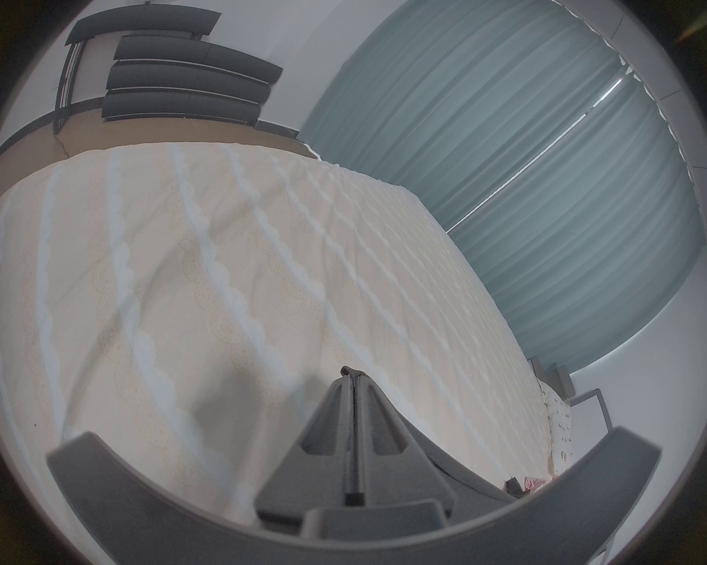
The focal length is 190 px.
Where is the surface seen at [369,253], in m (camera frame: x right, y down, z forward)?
(0.028, -0.048, 0.311)

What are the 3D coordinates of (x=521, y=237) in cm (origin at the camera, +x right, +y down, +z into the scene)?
(109.1, -29.5, 96.6)

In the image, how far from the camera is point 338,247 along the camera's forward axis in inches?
10.49

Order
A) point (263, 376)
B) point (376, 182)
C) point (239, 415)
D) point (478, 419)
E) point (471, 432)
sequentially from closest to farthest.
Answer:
1. point (239, 415)
2. point (263, 376)
3. point (471, 432)
4. point (478, 419)
5. point (376, 182)

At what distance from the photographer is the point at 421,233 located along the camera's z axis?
2.004ft

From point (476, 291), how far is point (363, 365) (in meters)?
0.73

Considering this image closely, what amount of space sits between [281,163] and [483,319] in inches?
28.02

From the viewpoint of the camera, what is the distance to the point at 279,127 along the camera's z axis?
4.644ft

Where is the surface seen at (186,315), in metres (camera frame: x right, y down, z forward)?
(-0.118, 0.024, 0.109)

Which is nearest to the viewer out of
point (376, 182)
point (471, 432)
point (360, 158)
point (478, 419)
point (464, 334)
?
point (471, 432)

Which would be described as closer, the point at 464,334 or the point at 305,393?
the point at 305,393

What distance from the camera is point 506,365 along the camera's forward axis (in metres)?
0.51

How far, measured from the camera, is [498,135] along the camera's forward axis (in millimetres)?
828

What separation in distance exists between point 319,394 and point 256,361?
0.06m

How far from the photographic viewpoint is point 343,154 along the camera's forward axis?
1474mm

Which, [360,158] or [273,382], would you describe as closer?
[273,382]

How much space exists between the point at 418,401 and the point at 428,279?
27.7 centimetres

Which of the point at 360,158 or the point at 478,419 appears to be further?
the point at 360,158

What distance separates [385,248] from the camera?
0.36 meters

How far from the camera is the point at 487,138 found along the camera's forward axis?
2.864 feet

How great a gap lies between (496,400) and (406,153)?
1499 millimetres

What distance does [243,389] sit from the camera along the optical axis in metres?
0.11

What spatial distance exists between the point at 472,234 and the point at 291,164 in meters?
1.25
